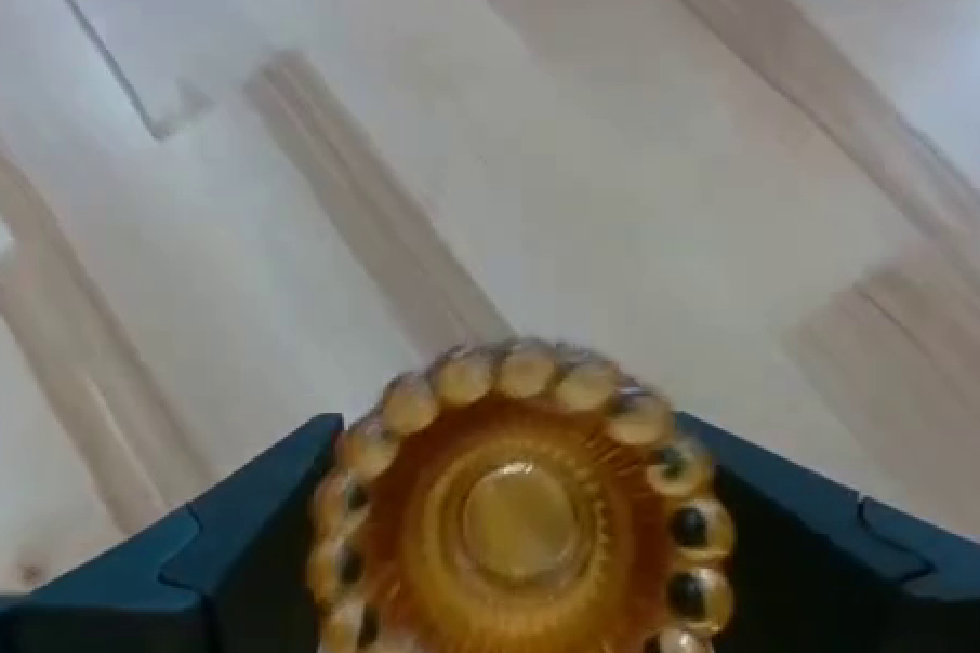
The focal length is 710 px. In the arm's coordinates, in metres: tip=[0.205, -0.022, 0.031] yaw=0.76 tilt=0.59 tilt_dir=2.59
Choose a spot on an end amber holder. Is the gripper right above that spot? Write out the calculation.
End amber holder: pixel (526, 532)
Going straight down, the gripper lands at: (515, 450)
Error right in the image ~ 0.003 m
Error up in the image ~ -0.011 m
Image right, in the arm's axes = (cos(yaw), sin(yaw)) = (cos(0.76), sin(0.76)) = (0.725, 0.689)
Image up, in the arm's axes = (-sin(yaw), cos(yaw)) = (-0.689, 0.725)
Move = error right * image right + error up * image up = 0.003 * (0.725, 0.689) + (-0.011) * (-0.689, 0.725) = (0.010, -0.006) m
Goal = tip + move = (0.205, -0.022) + (0.010, -0.006) = (0.215, -0.028) m
Length of the move = sqrt(0.010**2 + (-0.006)**2) = 0.012 m
Lined up (within 0.02 m)? 0.012 < 0.02, so yes
